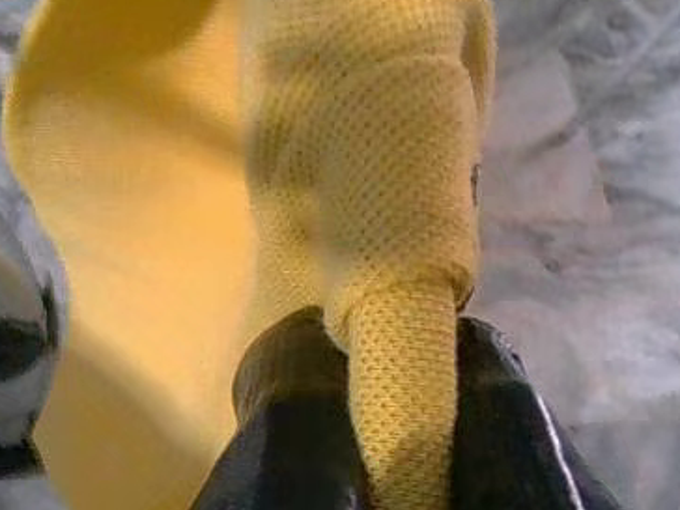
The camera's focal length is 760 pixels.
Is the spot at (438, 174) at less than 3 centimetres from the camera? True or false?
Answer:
false
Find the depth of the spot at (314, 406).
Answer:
6.4 centimetres
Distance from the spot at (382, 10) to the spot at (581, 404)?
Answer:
92.0 centimetres
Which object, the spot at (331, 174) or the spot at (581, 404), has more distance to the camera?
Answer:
the spot at (581, 404)
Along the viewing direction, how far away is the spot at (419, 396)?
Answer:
6.5 centimetres
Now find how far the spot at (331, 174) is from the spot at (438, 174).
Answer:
1.1 centimetres
